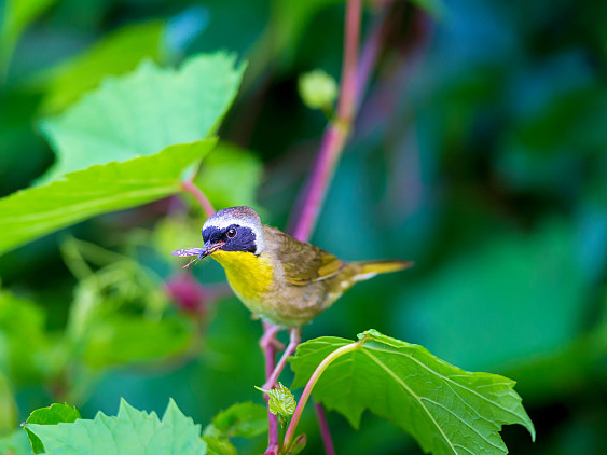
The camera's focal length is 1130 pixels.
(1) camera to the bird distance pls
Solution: ~521 mm
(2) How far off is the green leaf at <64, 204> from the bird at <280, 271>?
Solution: ~109 mm
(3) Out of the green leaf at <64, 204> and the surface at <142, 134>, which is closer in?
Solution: the green leaf at <64, 204>
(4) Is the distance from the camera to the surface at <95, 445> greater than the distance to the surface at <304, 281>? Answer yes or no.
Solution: no
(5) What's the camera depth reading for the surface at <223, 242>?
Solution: ~498 mm
